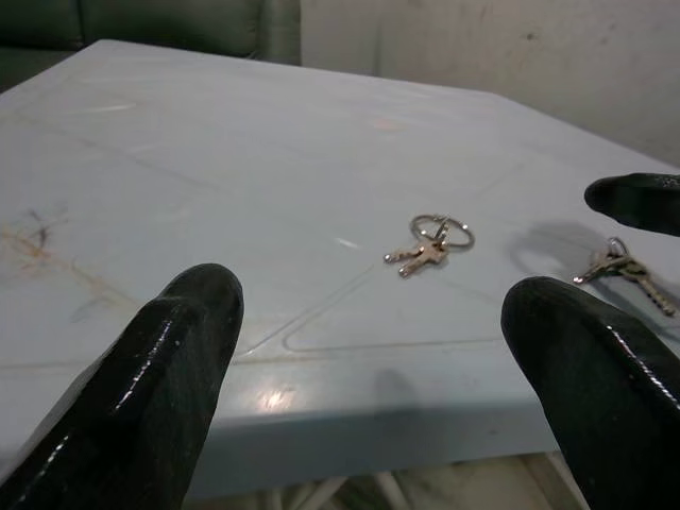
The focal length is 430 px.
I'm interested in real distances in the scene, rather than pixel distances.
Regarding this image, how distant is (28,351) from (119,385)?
5.19 inches

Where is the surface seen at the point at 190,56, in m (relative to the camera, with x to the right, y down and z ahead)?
(-0.257, -0.330, 0.703)

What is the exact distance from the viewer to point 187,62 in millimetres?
664

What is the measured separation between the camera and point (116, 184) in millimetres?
278

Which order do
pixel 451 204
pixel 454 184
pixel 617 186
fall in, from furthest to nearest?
pixel 454 184
pixel 451 204
pixel 617 186

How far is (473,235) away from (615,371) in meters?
0.224

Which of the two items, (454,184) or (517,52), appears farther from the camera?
(517,52)

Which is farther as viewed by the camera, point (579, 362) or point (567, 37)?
point (567, 37)

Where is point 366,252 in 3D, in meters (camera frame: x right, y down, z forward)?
(0.012, -0.002, 0.249)

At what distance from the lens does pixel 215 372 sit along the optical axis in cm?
8.4

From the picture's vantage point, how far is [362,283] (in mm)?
224

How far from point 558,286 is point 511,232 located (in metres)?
0.224

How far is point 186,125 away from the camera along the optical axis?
39.9 cm

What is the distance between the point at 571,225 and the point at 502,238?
0.077 m

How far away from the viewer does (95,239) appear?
22.2cm

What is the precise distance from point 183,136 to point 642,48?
89.3 cm

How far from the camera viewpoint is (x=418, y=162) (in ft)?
1.327

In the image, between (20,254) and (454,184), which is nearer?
(20,254)

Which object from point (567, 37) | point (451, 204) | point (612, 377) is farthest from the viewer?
point (567, 37)

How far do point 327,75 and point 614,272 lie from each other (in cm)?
61.4

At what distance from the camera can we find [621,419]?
65mm

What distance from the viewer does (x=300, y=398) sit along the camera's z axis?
0.157 m

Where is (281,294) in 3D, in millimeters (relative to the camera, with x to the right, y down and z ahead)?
(-31, 19, 205)
